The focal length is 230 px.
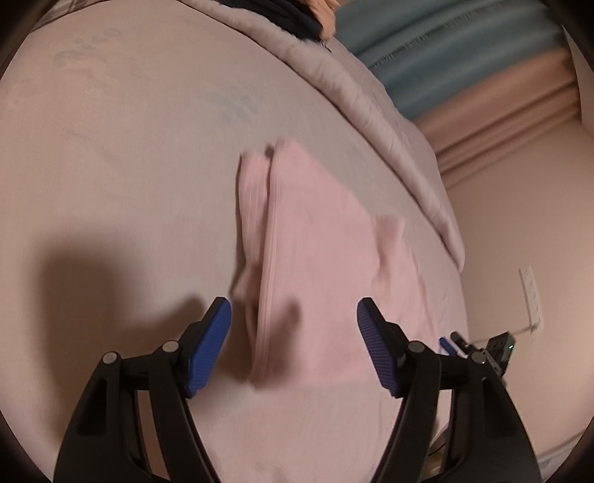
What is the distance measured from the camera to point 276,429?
0.12 meters

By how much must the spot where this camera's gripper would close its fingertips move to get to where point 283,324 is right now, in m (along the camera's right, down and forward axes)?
(-0.009, 0.021, 0.018)

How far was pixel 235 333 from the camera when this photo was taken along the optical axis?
13.8 centimetres

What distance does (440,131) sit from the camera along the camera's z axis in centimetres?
106.2

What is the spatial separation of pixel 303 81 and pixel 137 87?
37.7cm

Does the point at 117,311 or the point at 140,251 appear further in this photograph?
the point at 140,251

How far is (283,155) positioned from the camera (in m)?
0.22

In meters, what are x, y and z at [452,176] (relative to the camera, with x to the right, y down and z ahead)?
(1.114, -0.476, 1.309)

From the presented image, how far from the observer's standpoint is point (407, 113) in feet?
3.42

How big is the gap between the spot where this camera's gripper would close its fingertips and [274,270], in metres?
0.04

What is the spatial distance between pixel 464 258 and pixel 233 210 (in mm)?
1080

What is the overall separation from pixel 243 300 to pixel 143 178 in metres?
0.11

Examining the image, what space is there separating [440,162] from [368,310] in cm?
157.6

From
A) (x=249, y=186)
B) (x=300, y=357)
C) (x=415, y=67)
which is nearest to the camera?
(x=300, y=357)

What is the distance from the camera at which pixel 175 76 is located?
6.78 inches

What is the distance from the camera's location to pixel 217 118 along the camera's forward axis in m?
0.20

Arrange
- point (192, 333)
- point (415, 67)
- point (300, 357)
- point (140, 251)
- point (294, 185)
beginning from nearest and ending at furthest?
point (192, 333)
point (140, 251)
point (300, 357)
point (294, 185)
point (415, 67)

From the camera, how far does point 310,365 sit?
5.95 inches

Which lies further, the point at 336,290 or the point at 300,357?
the point at 336,290

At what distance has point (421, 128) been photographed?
1081 mm

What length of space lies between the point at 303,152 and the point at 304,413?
0.26 meters

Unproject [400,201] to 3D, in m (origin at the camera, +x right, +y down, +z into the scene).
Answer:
(0.257, -0.102, 0.519)

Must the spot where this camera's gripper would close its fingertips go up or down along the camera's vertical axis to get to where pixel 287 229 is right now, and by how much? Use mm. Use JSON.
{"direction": "up", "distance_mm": 46}

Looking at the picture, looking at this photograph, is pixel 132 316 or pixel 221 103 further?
pixel 221 103

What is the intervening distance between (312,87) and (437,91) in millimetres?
1028

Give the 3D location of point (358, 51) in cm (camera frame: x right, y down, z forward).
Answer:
(29.6, -93.0, 78.4)

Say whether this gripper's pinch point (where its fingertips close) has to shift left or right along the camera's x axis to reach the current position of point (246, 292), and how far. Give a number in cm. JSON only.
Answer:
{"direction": "left", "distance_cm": 3.5}
